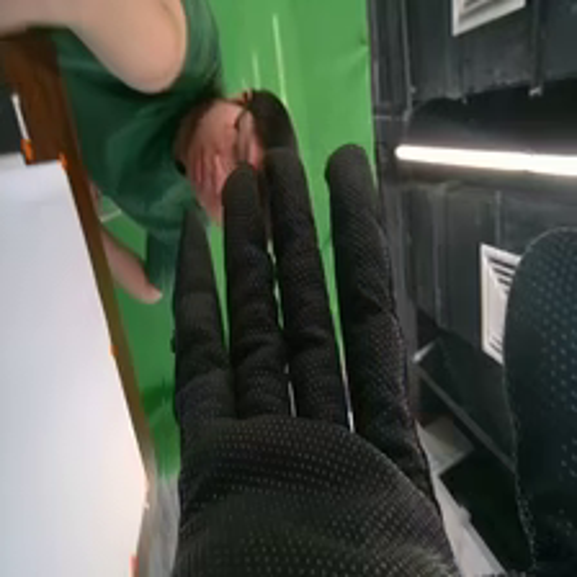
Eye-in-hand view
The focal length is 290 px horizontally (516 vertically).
The spot at pixel (29, 269) lies at roughly 0.26 meters from the camera.
The estimated depth of the spot at pixel (459, 94) from the camera is 1.98 meters.
Of the spot at pixel (387, 50) and the spot at pixel (449, 63), the lower depth value goes to the spot at pixel (449, 63).
